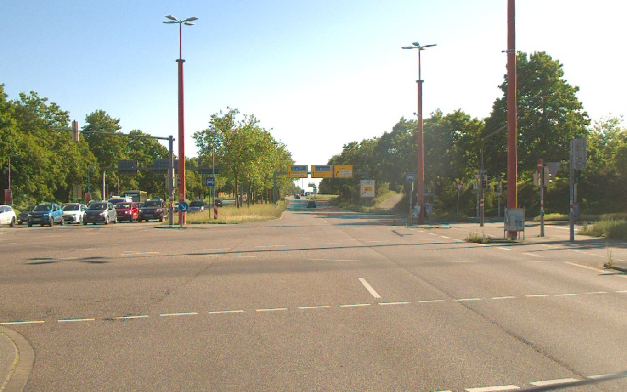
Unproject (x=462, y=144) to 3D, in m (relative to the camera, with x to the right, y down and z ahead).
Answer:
(14.59, -4.79, 73.17)

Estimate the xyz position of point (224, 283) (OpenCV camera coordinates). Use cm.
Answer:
(-171, 160, 1413)

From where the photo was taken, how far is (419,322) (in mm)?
9914

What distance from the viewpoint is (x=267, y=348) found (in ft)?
26.3

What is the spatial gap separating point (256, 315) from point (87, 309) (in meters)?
2.58

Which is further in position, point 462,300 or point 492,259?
point 492,259

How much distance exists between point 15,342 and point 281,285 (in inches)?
245

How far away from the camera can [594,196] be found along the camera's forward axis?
68061mm

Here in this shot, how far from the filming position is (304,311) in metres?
10.7

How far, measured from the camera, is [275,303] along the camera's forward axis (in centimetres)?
1151

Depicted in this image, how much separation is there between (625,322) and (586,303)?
1930 millimetres

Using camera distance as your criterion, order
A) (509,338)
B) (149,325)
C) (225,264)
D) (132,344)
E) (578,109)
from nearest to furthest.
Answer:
(132,344)
(509,338)
(149,325)
(225,264)
(578,109)

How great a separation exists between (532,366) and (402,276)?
8.52 metres

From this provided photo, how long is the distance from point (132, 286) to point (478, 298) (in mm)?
6197

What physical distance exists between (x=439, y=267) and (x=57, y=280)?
871 cm

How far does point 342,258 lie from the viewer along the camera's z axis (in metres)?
20.2

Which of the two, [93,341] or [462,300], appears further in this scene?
[462,300]

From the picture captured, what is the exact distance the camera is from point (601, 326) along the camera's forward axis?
31.6 feet

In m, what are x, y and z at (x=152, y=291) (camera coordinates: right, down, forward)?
(-2.84, 1.59, 13.00)

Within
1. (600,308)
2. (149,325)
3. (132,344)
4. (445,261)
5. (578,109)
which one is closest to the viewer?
(132,344)

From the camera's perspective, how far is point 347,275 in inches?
626

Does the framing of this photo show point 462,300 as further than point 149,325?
Yes

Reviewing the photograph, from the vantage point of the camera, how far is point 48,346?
26.4 feet
